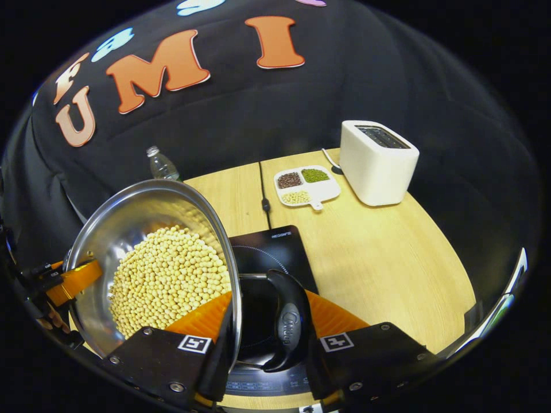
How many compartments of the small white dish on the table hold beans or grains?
Three compartments.

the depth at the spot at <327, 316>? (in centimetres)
I'd estimate 8.6 centimetres.

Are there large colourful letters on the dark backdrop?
Yes, there are.

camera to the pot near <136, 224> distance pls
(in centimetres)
About 20.1 centimetres.

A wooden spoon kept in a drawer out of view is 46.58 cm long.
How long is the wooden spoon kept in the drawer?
46.58 cm

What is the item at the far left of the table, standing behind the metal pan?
It is a clear plastic bottle.

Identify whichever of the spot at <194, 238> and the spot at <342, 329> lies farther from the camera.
The spot at <194, 238> is the more distant one.

